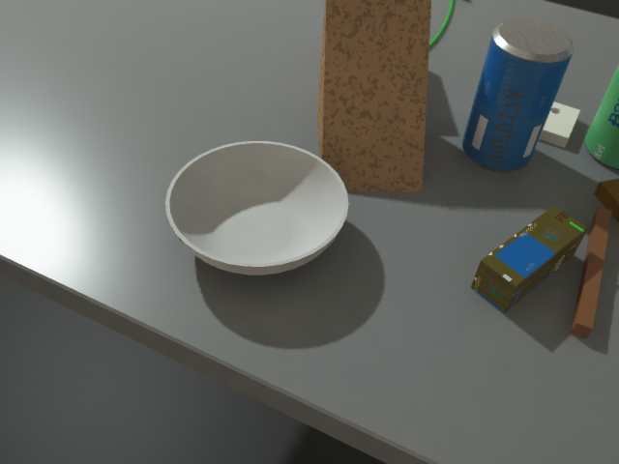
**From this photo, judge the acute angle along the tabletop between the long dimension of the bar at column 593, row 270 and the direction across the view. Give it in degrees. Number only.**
66

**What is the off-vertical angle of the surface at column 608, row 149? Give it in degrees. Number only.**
0

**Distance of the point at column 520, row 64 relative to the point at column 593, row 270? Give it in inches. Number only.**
7

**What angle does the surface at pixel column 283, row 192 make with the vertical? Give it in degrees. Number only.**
57

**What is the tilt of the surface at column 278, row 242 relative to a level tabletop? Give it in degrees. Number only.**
0

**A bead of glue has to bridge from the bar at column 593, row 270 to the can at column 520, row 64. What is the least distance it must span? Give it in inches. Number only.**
3

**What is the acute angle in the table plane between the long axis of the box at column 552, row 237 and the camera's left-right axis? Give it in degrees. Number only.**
41

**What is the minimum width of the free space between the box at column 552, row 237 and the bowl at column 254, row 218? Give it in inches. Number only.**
4

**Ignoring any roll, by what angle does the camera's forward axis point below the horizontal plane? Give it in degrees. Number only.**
46

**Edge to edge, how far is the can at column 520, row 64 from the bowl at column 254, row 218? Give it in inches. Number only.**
6

